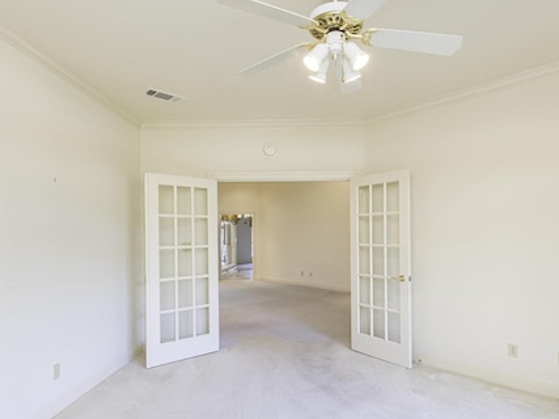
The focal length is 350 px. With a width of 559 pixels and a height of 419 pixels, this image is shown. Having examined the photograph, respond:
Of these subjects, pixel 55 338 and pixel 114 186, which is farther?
pixel 114 186

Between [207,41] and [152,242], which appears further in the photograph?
[152,242]

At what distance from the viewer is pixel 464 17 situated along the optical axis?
83.3 inches

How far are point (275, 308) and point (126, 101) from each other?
13.3ft

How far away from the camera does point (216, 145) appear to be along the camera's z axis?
162 inches

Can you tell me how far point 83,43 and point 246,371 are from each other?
2.93 meters

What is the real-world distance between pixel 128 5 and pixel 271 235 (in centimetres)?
772

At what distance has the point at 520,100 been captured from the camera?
113 inches

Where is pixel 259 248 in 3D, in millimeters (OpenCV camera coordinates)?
(-509, 1102, 9806)

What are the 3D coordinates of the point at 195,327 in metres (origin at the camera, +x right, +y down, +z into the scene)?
(-0.92, 1.32, 3.90)

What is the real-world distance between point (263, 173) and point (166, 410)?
8.11 feet

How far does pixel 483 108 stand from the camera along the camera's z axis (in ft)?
10.1

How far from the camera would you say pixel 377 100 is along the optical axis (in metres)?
3.38

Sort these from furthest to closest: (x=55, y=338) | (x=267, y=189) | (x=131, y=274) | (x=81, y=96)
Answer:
1. (x=267, y=189)
2. (x=131, y=274)
3. (x=81, y=96)
4. (x=55, y=338)

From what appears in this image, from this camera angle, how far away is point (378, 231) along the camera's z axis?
12.1 ft

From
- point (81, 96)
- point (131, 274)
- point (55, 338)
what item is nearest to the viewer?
point (55, 338)

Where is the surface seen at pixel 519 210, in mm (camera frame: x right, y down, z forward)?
(1993, 10, 2812)

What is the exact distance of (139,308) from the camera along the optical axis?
3915 mm

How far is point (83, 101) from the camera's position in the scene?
3146 mm

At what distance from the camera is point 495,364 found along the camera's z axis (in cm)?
286

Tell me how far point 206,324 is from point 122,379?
1.00 metres

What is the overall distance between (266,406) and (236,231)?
1154 centimetres

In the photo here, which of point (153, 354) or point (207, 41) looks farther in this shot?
point (153, 354)
